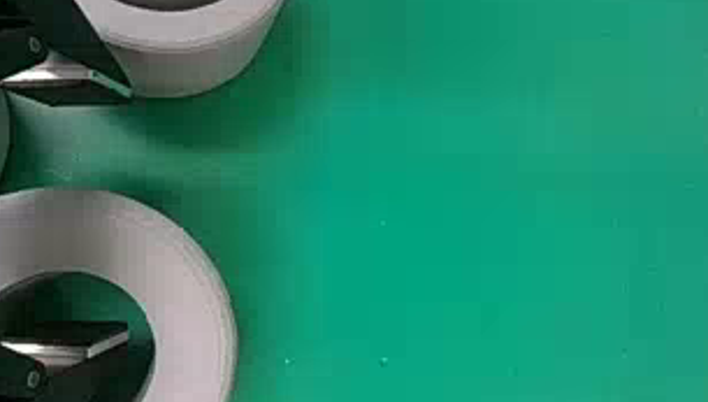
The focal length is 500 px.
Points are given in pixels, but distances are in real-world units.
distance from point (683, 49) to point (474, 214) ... 20 centimetres.
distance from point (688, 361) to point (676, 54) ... 19 centimetres.
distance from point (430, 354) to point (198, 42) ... 16 centimetres.
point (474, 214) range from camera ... 25 centimetres.
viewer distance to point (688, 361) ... 29 centimetres.
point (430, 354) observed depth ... 23 centimetres.
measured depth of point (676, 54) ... 32 centimetres.
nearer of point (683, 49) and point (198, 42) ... Point (198, 42).
